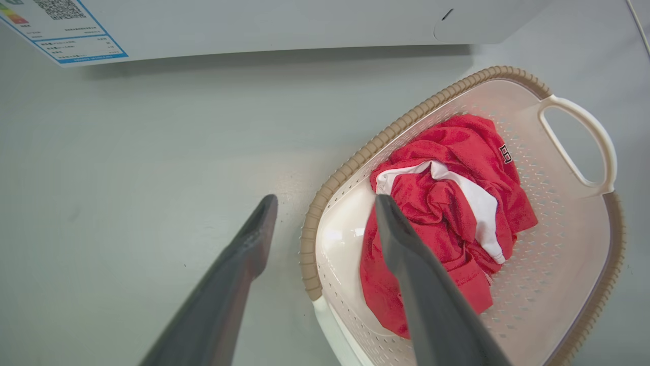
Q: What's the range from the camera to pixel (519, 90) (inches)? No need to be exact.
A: roughly 9 in
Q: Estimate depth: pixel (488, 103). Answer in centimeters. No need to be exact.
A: roughly 25 cm
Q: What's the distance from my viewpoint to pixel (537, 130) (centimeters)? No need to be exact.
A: roughly 24 cm
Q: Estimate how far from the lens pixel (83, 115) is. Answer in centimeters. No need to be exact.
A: roughly 25 cm
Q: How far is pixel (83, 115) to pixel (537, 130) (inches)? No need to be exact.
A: roughly 19 in
